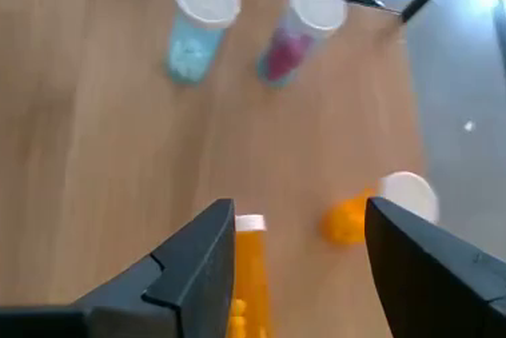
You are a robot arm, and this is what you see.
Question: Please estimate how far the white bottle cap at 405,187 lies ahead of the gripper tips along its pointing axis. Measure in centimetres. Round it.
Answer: 6

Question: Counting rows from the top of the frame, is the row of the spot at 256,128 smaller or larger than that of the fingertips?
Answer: smaller

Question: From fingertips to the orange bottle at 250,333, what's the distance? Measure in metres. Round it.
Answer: 0.05

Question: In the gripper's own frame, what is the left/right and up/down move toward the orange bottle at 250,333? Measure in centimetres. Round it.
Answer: left 2, then down 5

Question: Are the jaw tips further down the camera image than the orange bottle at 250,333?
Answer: no

